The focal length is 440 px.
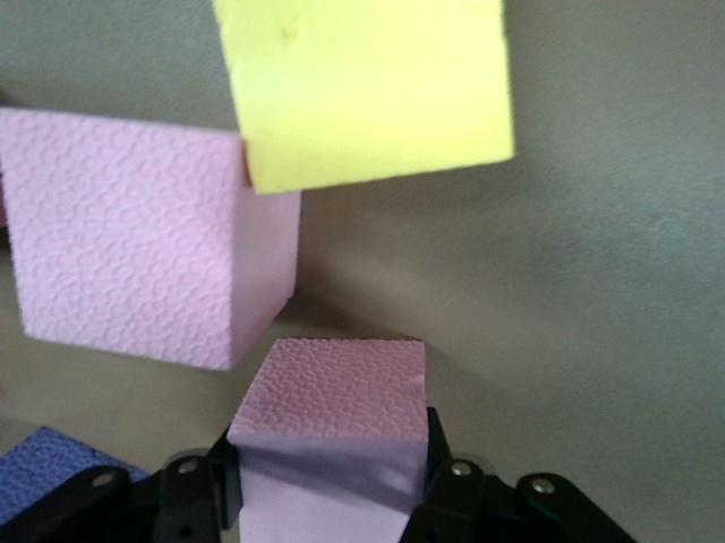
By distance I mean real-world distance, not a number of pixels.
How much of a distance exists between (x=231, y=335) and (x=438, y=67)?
79 millimetres

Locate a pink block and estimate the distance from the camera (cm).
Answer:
(331, 436), 12.1 cm

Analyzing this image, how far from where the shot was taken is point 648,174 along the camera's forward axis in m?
0.15

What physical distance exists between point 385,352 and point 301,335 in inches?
1.48

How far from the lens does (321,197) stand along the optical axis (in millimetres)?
161

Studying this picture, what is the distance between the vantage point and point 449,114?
92 millimetres

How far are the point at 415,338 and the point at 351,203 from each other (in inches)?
2.31

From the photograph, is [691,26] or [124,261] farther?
[691,26]

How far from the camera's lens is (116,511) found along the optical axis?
0.10 meters

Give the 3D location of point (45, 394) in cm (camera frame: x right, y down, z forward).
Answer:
(-15.2, 5.6, 20.6)

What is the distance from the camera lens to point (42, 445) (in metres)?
0.20

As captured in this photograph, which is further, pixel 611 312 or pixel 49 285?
pixel 611 312

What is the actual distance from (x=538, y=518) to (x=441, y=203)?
0.10 meters

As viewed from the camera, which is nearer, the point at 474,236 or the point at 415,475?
the point at 415,475

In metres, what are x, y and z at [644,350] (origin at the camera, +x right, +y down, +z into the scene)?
(0.105, 0.028, 0.164)

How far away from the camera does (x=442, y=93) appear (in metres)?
0.09

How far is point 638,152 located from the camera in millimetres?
144

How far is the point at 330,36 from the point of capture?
0.09 metres
